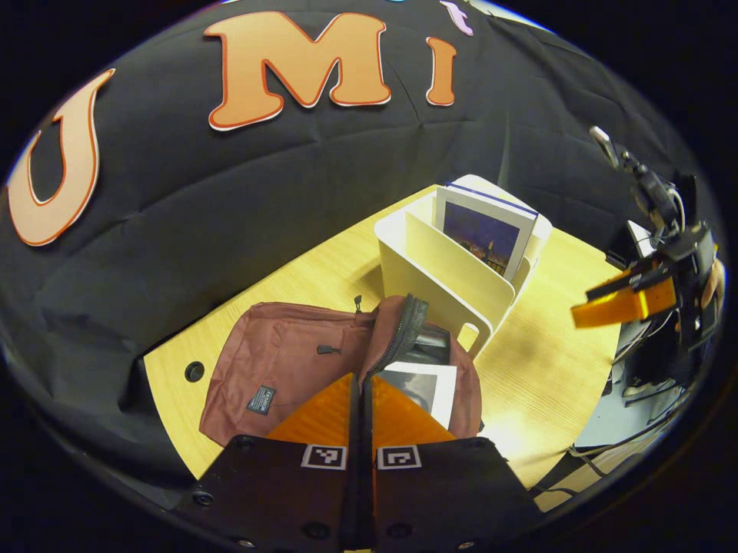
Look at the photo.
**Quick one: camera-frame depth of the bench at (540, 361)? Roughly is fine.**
Somewhere near 34 centimetres.

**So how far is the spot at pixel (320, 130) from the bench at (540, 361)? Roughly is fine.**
62 centimetres

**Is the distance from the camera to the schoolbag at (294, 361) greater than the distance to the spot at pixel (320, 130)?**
nope

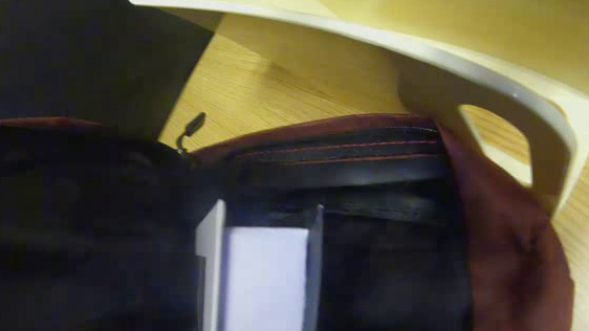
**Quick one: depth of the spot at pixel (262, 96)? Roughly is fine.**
Somewhere near 36 centimetres.

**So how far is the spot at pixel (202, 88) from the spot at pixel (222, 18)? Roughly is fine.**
32 centimetres

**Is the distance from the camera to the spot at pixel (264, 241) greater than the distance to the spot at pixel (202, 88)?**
nope

